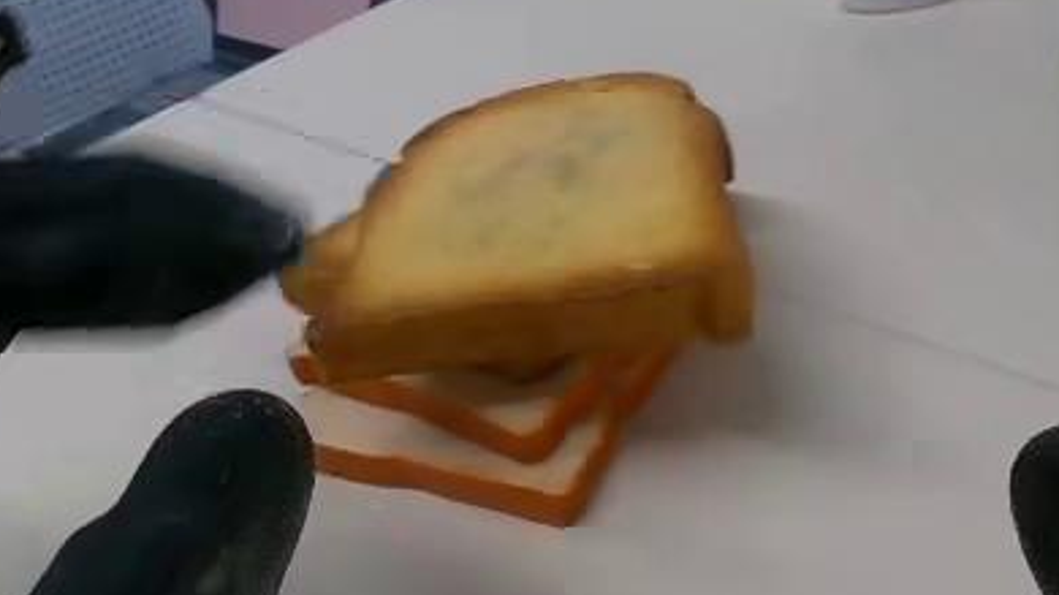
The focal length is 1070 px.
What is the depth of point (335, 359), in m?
0.301
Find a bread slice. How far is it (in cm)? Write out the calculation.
Location: (555, 221)
Endpoints: (358, 240), (729, 205)
Span in the image = √((729 − 358)² + (240 − 205)²) = 373 px
Actual span ≈ 11.3 cm
Distance = focal length × actual span / span in the image = 1070 × 11.3 / 373 = 32.4 cm
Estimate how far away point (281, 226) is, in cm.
17.2
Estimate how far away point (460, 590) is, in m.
0.281
